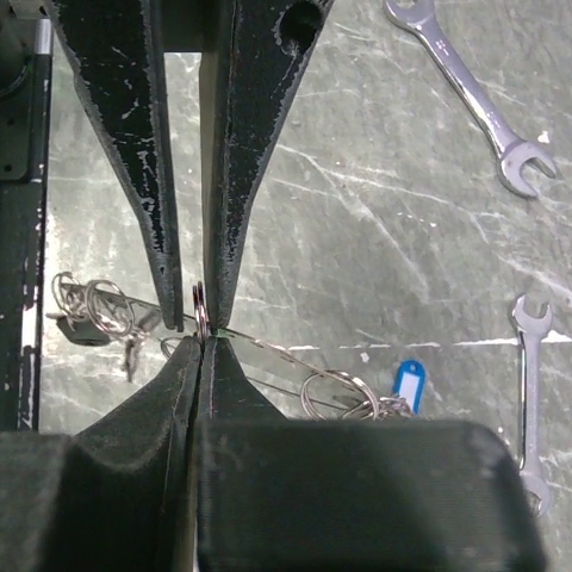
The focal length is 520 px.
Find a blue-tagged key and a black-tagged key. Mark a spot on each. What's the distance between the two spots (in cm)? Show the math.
Blue-tagged key: at (409, 381), depth ≈ 40.7 cm
Black-tagged key: at (82, 334), depth ≈ 40.5 cm
Gap in the image plane ≈ 25.9 cm
Depth gap = 40.7 - 40.5 = 0.2 cm
Distance = √(gap in the image plane² + depth gap²) = √(25.9² + 0.2²) = 25.9 cm
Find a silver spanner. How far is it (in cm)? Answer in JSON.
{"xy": [517, 151], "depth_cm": 44.5}
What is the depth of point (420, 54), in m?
0.47
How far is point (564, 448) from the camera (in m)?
0.41
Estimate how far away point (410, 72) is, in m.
0.46
